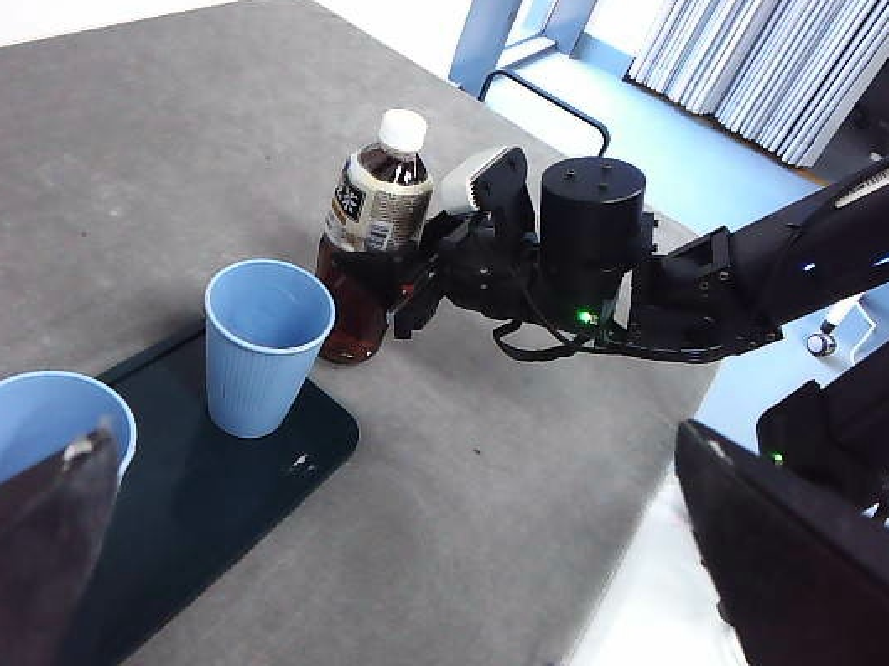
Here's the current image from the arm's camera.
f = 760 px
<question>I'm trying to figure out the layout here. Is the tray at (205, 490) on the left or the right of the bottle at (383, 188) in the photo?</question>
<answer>left</answer>
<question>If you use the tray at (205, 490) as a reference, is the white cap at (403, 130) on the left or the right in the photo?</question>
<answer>right</answer>
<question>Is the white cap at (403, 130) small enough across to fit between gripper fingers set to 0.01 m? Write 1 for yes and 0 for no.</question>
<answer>0</answer>
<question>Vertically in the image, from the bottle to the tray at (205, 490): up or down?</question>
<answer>down</answer>
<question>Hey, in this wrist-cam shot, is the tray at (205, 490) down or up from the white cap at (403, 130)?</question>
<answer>down</answer>
